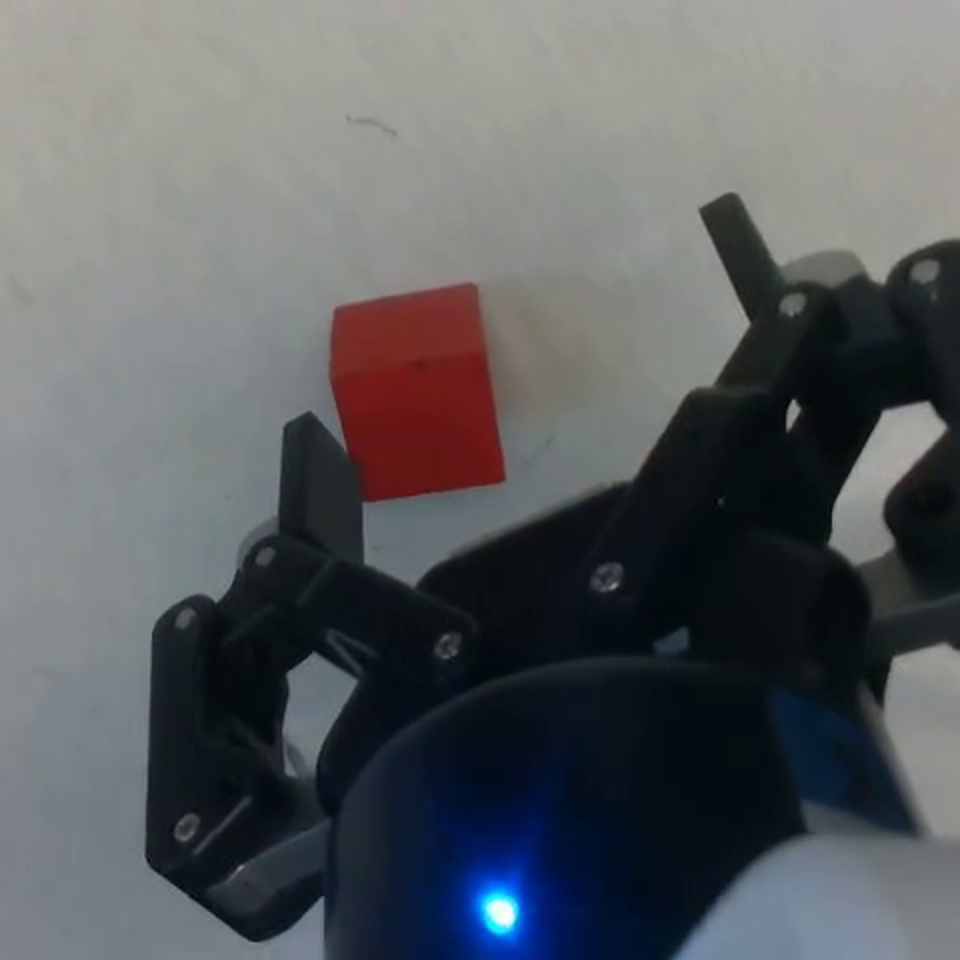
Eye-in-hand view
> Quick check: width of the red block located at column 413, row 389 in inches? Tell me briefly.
1.9 in
